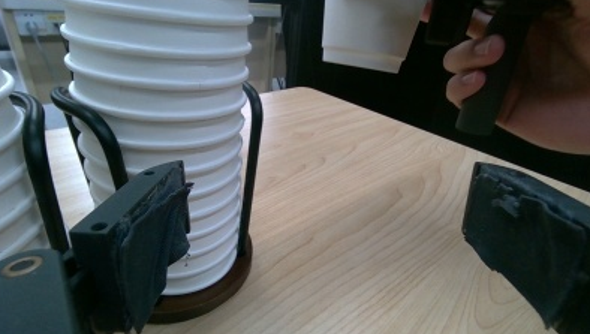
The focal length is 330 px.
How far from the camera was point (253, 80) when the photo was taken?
6.586ft

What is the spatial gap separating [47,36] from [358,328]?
1545 millimetres

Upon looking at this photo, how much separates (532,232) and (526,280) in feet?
0.039

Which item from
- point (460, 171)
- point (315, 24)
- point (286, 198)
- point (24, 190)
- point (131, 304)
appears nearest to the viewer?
point (131, 304)

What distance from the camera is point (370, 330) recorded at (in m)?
0.202

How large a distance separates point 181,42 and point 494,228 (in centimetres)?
12.8

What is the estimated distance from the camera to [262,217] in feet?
0.957

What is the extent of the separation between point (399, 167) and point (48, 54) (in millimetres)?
1449

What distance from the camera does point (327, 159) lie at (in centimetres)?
40.5

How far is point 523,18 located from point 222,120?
183 millimetres

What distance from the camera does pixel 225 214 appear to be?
19.4 centimetres

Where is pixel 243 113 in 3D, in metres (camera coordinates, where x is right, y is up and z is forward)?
(-0.083, 0.086, 0.522)

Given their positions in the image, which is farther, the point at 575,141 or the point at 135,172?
the point at 575,141

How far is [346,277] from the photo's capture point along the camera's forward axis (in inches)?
9.38

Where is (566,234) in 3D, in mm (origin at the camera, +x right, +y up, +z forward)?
(55, -14, 66)

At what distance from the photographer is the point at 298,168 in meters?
0.378

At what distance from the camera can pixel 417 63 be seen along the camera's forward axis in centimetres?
121.5

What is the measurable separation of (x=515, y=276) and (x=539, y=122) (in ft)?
0.582

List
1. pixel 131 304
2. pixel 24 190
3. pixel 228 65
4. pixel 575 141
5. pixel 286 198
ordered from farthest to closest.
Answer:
pixel 286 198 → pixel 575 141 → pixel 228 65 → pixel 24 190 → pixel 131 304

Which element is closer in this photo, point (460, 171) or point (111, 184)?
point (111, 184)

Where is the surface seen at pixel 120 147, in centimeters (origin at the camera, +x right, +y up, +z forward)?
(-7.8, 0.9, 14.5)

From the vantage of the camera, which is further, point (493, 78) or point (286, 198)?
point (286, 198)

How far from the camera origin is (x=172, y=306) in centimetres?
19.2
